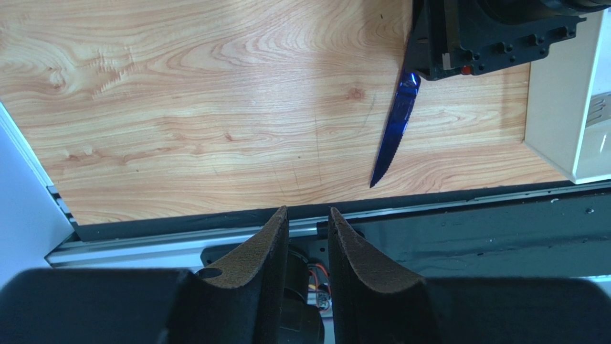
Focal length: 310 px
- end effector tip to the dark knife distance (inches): 7.4
